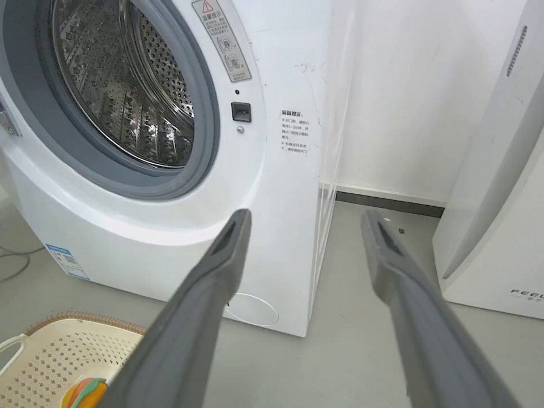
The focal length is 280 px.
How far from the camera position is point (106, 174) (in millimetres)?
490

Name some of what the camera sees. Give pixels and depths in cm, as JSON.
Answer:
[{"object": "plush toy", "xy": [85, 391], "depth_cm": 48.3}]

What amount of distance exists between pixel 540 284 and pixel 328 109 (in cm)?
59.1

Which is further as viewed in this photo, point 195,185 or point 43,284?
point 43,284

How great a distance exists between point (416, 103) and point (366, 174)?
0.825 ft

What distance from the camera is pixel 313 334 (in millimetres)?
603

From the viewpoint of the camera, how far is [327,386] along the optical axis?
0.524 metres

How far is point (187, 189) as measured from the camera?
43.2 centimetres

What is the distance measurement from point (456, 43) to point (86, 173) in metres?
0.802

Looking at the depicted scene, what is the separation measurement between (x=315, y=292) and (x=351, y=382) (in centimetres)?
20.7

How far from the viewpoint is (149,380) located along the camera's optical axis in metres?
0.057

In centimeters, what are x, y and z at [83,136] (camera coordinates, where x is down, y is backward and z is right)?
(-12.2, -52.7, -33.6)

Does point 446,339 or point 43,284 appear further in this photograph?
point 43,284

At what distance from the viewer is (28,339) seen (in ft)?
1.570

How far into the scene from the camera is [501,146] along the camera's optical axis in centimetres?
43.9

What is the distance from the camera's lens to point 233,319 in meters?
0.610

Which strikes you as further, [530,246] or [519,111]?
[530,246]

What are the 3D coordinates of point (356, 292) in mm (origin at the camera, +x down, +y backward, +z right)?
(220, -678, 212)
